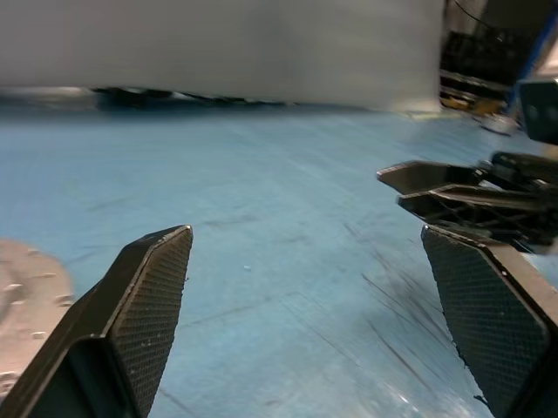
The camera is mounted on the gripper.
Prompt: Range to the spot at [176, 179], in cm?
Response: 32.6 cm.

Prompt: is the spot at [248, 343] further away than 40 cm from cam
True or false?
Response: False.

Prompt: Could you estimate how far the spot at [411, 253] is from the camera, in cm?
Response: 28.7 cm.

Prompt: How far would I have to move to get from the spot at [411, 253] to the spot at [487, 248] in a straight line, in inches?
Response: 8.8 in.

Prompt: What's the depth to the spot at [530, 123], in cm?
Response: 19.8 cm.

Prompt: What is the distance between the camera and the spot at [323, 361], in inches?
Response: 7.0 in.

